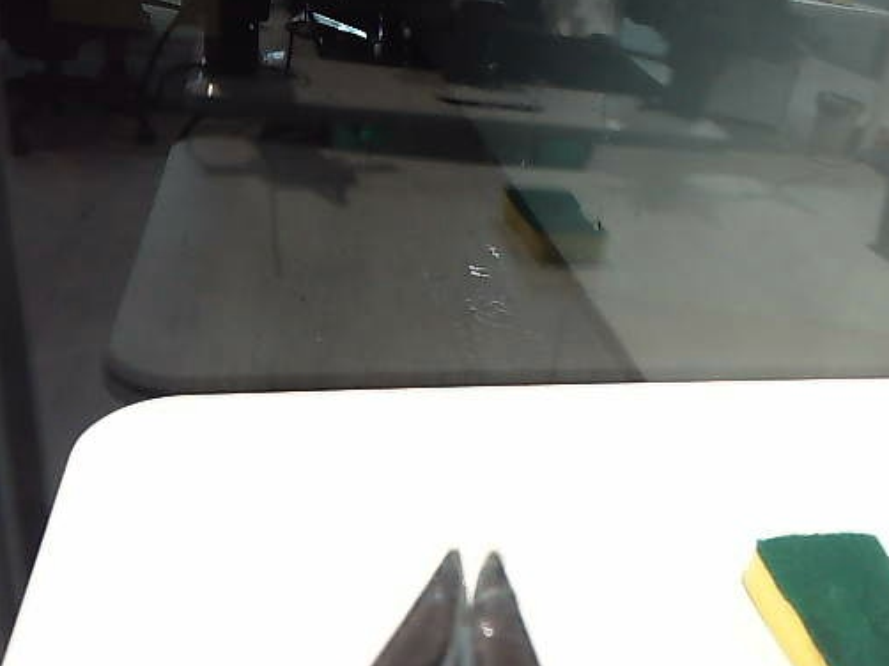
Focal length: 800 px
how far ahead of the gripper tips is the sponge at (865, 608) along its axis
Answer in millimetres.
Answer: Approximately 181 millimetres.
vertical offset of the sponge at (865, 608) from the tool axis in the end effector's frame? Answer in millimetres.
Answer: You'd move 237 millimetres down.
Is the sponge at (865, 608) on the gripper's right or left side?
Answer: My answer: right.
